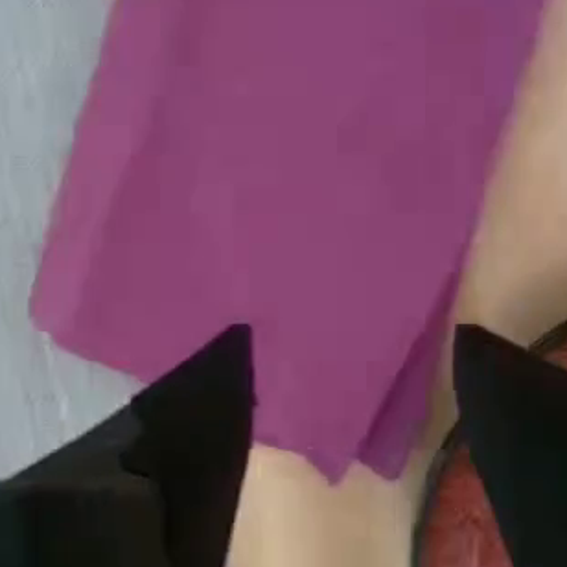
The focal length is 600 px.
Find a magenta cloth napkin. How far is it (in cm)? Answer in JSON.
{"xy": [317, 45], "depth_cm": 19.1}
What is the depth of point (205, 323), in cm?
21.8
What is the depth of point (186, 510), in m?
0.063
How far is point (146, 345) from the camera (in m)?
0.225
